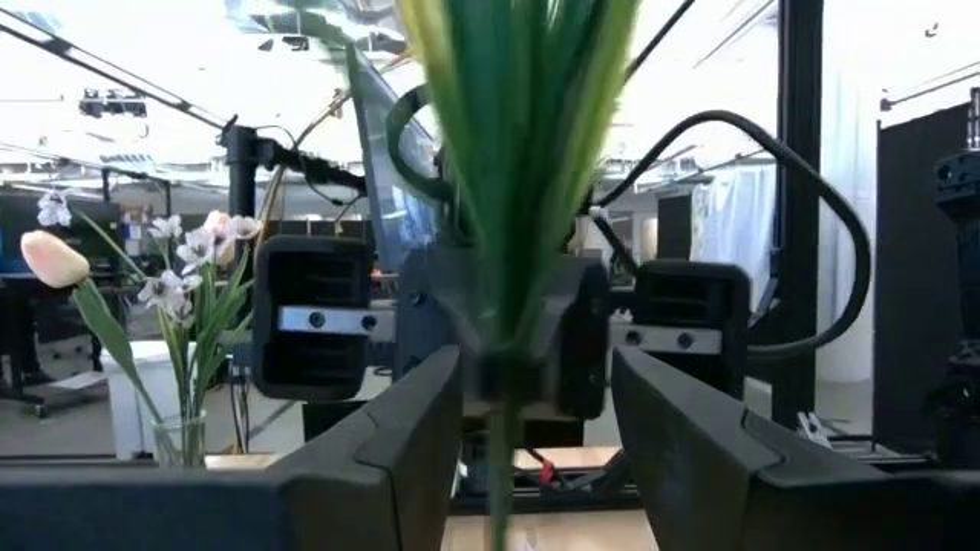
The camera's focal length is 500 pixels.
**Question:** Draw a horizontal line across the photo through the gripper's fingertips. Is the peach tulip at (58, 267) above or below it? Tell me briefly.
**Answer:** In the photo, the peach tulip at (58, 267) is above the gripper's fingertips.

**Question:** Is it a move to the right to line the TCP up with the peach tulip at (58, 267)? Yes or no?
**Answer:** No.

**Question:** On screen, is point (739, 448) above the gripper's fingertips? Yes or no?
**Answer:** No.

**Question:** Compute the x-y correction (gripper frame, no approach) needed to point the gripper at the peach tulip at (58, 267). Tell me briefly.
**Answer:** You'd move 0.344 m to the left and 0.063 m down.

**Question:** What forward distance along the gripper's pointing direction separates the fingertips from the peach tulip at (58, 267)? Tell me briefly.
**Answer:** Looks like 0.258 m.

